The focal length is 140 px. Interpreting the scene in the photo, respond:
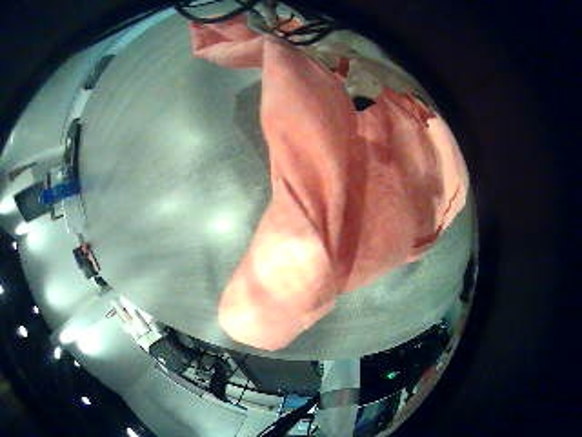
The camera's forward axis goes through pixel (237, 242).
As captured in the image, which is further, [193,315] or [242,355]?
[242,355]

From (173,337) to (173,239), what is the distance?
1357mm

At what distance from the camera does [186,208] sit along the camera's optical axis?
0.146 meters

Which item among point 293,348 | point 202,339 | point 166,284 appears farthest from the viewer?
point 202,339

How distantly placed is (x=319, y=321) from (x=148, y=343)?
2311 mm

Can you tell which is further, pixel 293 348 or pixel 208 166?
pixel 293 348

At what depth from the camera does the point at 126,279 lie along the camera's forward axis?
0.350 metres

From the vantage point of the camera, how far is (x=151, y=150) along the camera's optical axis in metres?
0.135

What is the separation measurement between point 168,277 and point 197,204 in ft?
0.493

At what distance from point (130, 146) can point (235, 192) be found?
0.203 m

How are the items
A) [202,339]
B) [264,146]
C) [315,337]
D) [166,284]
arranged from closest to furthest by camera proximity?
1. [264,146]
2. [315,337]
3. [166,284]
4. [202,339]

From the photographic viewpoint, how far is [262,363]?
5.600 ft

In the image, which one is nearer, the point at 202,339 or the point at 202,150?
the point at 202,150

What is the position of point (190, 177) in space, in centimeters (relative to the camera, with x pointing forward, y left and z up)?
(12.9, 4.9, 6.8)

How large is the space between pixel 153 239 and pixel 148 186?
0.081m

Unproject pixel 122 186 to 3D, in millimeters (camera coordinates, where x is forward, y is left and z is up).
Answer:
(189, 206, 101)

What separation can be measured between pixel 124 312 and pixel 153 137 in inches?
132.58

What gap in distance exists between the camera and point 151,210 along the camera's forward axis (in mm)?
173

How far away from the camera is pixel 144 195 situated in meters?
0.169

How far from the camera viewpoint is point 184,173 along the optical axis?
130 millimetres

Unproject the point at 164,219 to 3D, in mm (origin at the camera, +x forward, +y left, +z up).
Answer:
(168, 96, 31)

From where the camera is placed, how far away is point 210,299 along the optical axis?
7.49 inches

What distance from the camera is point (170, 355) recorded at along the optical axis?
92.0 centimetres
